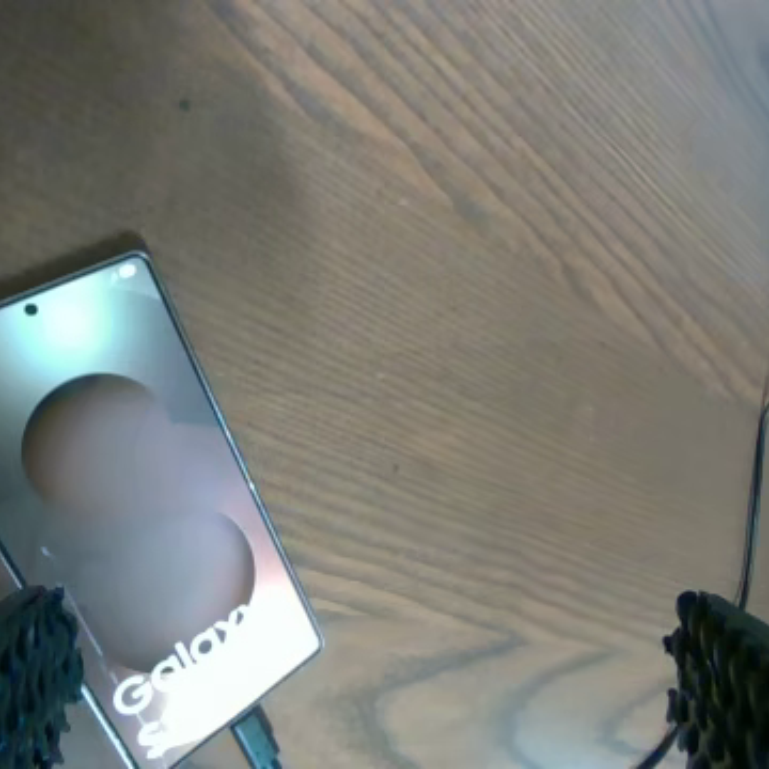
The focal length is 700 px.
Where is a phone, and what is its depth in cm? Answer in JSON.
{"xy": [54, 385], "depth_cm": 20.3}
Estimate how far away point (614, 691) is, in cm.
40.9
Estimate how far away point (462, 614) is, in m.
0.328
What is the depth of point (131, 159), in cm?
22.4
